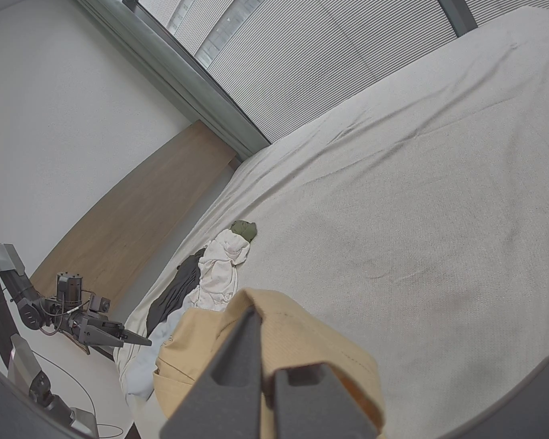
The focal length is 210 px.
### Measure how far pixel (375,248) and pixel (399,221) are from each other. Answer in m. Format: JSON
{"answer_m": 0.057}

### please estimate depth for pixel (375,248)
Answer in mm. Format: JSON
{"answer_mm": 294}

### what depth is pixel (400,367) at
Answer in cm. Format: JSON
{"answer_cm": 16.9}

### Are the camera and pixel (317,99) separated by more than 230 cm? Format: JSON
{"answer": false}

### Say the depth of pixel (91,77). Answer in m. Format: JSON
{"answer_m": 0.884}

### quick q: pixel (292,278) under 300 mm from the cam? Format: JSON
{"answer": false}

